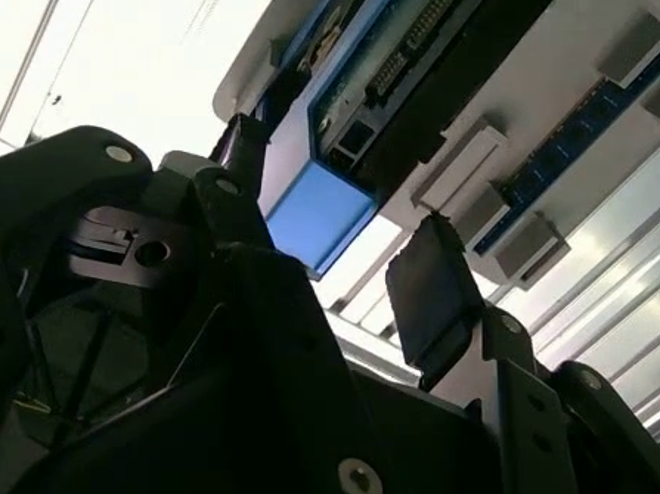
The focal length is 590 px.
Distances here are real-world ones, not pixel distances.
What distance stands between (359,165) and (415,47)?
0.103 ft

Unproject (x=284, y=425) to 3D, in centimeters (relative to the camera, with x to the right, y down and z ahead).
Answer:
(-0.5, 2.0, 6.7)

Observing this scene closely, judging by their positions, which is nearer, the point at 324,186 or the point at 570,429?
the point at 570,429

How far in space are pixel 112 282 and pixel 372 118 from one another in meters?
0.074

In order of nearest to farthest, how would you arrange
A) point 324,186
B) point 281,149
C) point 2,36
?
point 324,186 < point 281,149 < point 2,36

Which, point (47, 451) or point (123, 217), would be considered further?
point (123, 217)

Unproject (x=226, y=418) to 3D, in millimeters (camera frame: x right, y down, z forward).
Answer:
(-13, 22, 74)

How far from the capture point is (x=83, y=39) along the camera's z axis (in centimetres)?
27.5

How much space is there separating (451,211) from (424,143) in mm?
181

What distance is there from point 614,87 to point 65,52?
0.873ft

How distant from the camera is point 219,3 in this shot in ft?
0.887

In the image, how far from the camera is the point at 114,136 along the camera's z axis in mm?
105

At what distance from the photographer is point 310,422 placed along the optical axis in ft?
0.222

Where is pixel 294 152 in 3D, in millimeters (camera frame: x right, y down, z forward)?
(-10, -26, 160)

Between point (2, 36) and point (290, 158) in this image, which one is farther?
point (2, 36)

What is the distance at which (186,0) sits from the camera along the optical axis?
26.9cm

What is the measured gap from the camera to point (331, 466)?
64 millimetres

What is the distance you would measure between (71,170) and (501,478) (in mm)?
77

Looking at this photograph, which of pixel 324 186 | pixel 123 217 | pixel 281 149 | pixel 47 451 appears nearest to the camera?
pixel 47 451

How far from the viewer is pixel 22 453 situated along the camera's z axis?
6.2cm

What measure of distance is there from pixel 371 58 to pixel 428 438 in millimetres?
99

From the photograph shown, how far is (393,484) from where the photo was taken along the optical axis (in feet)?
0.216

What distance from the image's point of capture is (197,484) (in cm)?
6.4
